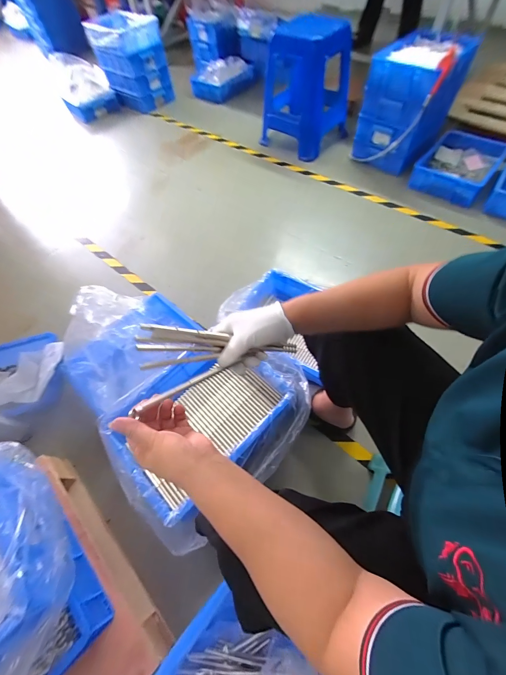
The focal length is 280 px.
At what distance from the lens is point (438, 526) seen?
0.258 m

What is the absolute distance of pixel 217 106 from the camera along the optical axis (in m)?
2.110

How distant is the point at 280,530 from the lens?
30.1 cm

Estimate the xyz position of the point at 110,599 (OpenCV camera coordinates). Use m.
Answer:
(-0.313, 0.575, 0.620)

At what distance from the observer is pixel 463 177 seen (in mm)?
1233

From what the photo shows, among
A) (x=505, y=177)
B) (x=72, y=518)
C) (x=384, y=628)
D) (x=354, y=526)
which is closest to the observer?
(x=384, y=628)

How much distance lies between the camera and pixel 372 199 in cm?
134.9

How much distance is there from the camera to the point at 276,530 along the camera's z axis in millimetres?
300

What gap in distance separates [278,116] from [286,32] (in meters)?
0.343

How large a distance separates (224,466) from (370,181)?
150.5cm

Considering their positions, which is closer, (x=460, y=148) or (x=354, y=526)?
(x=354, y=526)

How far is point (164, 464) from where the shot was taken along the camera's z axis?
0.319 m

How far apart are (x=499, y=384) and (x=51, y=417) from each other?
119.9 centimetres

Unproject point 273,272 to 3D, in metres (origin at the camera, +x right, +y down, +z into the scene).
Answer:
(0.073, -0.236, 1.023)

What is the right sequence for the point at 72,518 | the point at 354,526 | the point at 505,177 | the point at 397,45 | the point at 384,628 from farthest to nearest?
1. the point at 505,177
2. the point at 397,45
3. the point at 72,518
4. the point at 354,526
5. the point at 384,628

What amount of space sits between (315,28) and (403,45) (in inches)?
15.57

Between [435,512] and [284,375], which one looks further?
[284,375]

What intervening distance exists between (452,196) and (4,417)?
72.69 inches

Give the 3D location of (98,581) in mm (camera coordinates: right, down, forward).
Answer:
(-344, 541, 628)

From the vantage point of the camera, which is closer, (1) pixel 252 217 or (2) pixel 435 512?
(2) pixel 435 512

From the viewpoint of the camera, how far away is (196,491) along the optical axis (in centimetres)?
30.8

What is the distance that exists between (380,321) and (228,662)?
609 mm

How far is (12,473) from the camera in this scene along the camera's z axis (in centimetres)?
54.0
